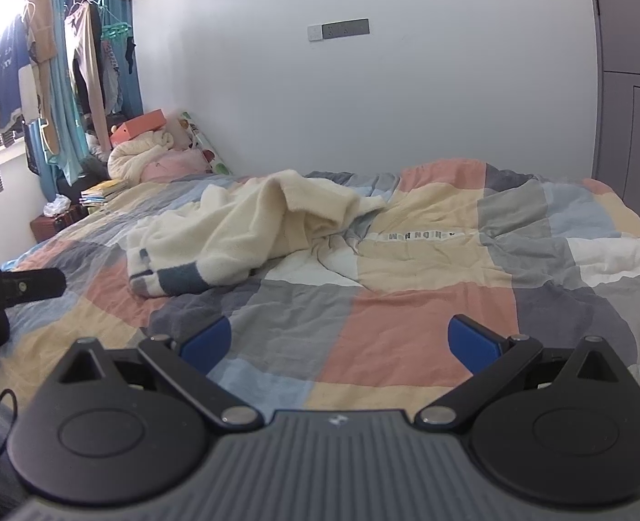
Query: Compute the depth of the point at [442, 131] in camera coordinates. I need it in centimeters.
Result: 169.9 centimeters
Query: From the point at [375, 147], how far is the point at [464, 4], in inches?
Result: 39.0 inches
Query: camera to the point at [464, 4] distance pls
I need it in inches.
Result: 50.6 inches
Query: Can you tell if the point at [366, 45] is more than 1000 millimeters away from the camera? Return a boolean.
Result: true
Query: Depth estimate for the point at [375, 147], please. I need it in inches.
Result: 74.0 inches
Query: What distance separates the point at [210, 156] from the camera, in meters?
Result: 2.197 meters
